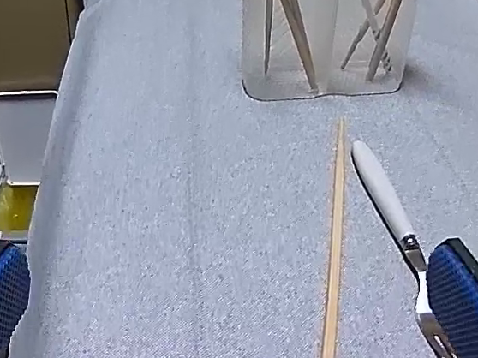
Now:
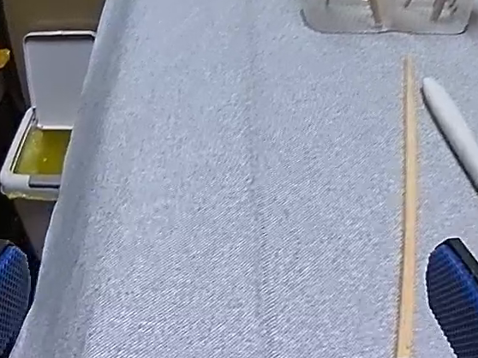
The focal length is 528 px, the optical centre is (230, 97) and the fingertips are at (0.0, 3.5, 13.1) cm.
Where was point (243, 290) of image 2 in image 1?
[183, 346]
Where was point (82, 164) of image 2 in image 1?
[44, 236]
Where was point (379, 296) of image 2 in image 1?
[304, 348]
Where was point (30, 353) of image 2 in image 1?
out of view
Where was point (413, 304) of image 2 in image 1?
[333, 354]
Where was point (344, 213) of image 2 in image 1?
[274, 274]
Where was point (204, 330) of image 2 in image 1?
out of view
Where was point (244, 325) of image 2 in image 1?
out of view
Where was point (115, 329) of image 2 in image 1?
out of view
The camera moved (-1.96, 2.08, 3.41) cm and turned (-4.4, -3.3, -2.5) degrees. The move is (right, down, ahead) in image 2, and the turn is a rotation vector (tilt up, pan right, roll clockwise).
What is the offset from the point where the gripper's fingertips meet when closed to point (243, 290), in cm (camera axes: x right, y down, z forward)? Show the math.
Same point in image 1: (183, 346)
Lens distortion: too large to triangulate
Depth by eye ~ 21.3 cm
Right of the camera ~ 0.6 cm
Down from the camera ~ 8.2 cm
Offset = (right, down, depth) - fingertips = (0.6, 8.2, 21.3) - (0.0, 3.5, 13.1) = (0.6, 4.7, 8.2) cm
Between the fingers? no
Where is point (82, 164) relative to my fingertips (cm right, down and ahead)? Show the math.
Same point in image 1: (44, 236)
Lens distortion: too large to triangulate
Depth by eye ~ 28.2 cm
Right of the camera ~ -8.2 cm
Down from the camera ~ 3.7 cm
Offset = (right, down, depth) - fingertips = (-8.2, 3.7, 28.2) - (0.0, 3.5, 13.1) = (-8.2, 0.2, 15.1) cm
Between the fingers? no
